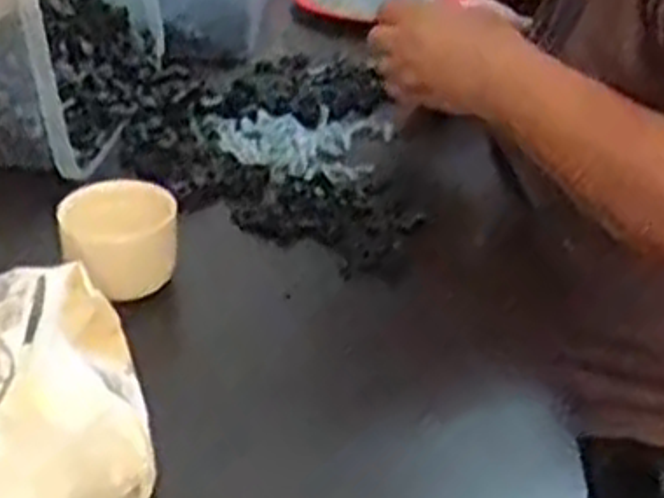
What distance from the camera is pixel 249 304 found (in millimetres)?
715

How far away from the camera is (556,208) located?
0.791m

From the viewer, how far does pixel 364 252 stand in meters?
0.740

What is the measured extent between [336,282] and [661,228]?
198 mm

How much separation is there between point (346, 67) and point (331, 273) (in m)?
0.306

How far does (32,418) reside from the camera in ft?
1.687

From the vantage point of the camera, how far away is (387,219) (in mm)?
766

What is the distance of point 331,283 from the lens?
0.724 m

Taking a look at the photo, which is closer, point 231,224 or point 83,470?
point 83,470

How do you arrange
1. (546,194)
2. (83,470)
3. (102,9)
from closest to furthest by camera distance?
(83,470) → (546,194) → (102,9)

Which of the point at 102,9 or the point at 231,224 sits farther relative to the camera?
the point at 102,9

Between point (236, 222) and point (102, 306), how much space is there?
0.174 meters

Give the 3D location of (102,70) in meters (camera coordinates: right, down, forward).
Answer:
(-0.177, -0.137, 0.908)

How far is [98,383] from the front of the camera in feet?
1.871

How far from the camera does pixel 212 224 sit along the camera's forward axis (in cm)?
76.3

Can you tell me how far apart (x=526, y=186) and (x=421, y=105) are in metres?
0.104

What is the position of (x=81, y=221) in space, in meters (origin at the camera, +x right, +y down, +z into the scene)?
(-0.145, -0.016, 0.683)

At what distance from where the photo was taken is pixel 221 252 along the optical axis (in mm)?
739

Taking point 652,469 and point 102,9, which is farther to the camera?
point 102,9

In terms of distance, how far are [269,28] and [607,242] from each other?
46.8cm

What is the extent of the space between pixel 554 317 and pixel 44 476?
42.0cm

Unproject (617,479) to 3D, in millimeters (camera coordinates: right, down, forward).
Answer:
(195, 157, 826)

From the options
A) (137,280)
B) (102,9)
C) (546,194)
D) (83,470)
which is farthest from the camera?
(102,9)
